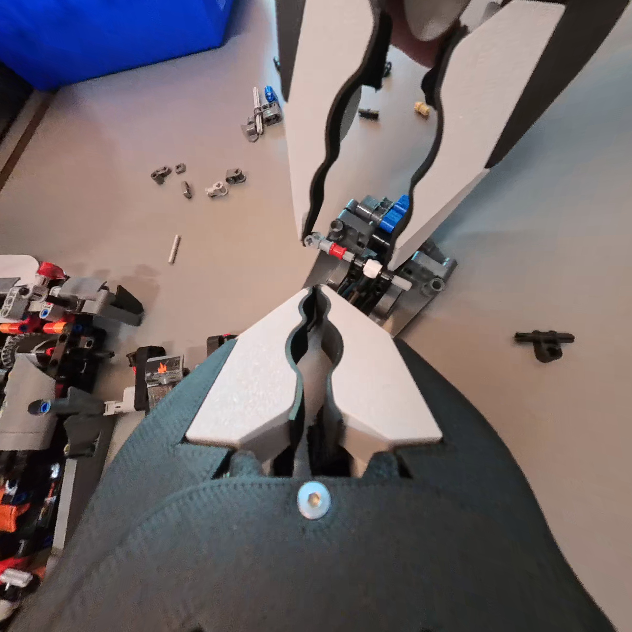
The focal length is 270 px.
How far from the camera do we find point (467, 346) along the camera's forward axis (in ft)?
0.467

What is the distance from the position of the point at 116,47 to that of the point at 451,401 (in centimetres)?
45.7

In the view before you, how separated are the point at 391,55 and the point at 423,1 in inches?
6.61

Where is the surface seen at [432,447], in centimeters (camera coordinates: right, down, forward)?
(2.7, 3.1, 6.2)

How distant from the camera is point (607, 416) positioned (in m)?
0.120

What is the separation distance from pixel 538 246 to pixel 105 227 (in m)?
0.325

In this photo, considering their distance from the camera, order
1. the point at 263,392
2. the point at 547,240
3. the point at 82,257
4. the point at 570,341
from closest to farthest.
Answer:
the point at 263,392 < the point at 570,341 < the point at 547,240 < the point at 82,257

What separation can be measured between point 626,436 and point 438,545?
5.47 inches

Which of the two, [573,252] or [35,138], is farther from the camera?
[35,138]

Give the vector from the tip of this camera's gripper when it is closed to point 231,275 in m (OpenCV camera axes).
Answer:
(-0.060, -0.014, 0.038)

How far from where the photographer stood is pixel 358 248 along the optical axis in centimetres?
15.0

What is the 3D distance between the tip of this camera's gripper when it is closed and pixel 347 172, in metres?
0.104

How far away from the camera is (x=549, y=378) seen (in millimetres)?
130

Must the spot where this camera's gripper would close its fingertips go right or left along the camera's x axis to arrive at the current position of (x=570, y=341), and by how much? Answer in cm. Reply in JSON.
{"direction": "right", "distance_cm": 12.3}

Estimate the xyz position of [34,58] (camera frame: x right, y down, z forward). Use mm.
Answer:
(-320, -293, 302)

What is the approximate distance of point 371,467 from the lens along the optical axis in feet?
0.187

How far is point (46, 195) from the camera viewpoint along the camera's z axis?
26.9cm

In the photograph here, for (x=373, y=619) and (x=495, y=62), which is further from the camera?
(x=495, y=62)

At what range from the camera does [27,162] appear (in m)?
0.296

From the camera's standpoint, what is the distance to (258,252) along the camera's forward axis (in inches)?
7.51

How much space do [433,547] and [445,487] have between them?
0.013m

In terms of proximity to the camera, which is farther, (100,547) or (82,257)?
(82,257)

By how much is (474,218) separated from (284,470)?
0.185 metres

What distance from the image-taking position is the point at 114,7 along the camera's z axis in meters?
0.255

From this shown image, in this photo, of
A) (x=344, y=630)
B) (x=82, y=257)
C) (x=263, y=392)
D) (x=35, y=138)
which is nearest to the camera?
(x=344, y=630)

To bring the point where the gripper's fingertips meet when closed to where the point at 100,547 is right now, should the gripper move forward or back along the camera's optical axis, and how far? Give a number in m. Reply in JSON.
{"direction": "back", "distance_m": 0.105}

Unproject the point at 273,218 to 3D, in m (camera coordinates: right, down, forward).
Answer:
(-0.032, -0.072, 0.198)
